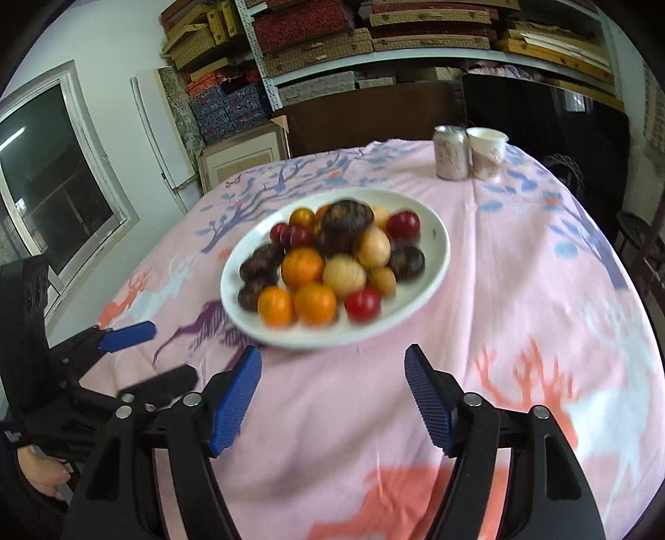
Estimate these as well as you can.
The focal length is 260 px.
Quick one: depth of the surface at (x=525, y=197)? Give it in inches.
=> 11.7 in
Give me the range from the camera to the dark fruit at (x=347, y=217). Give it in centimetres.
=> 21.8 cm
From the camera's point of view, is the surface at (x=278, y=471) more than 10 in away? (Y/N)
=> N
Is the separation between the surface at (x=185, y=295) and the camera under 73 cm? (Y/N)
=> Y
